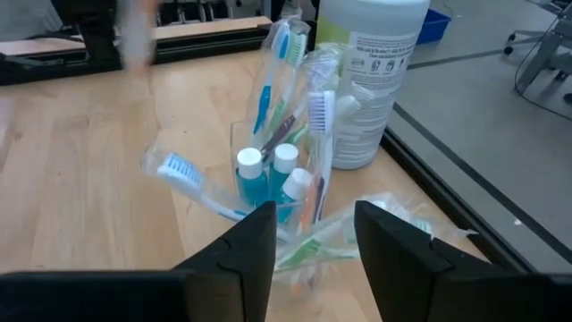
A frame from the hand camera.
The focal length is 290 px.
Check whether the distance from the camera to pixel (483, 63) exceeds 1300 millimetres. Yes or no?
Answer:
Yes
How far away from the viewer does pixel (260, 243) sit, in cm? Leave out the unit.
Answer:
7
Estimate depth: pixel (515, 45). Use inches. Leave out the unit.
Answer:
110
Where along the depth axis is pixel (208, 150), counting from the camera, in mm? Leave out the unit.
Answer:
405
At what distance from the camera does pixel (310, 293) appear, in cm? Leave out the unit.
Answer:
28
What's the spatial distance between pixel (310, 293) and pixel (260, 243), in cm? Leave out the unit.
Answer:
23
